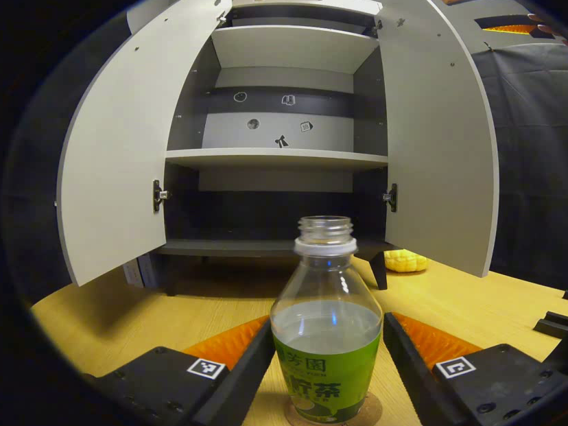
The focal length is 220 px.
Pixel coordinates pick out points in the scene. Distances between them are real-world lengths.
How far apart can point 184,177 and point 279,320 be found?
1.638ft

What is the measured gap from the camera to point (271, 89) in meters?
0.651

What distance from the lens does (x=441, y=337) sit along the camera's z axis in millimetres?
80

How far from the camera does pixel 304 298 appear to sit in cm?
11.1

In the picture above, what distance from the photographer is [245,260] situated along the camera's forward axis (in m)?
0.698

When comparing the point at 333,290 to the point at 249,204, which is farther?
the point at 249,204

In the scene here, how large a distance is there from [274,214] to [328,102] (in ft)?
1.560

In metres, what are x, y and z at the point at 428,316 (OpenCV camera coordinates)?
(0.257, 0.225, 0.300)

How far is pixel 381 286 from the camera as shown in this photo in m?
0.445

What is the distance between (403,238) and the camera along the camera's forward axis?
358 mm

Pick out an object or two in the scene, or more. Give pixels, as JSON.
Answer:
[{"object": "table", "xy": [99, 314]}, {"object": "cabinet", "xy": [277, 158]}, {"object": "clear uncapped bottle", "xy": [326, 348]}, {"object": "round cork coaster", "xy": [365, 419]}]

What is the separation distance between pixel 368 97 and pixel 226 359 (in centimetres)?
69.2

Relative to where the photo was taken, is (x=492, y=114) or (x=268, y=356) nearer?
(x=268, y=356)

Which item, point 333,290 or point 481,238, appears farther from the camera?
point 481,238

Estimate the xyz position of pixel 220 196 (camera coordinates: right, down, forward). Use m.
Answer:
(-0.193, -0.055, 0.640)

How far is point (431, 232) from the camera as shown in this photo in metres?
0.282

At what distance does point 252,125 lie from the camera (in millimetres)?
661

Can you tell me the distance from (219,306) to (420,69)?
2.140 feet
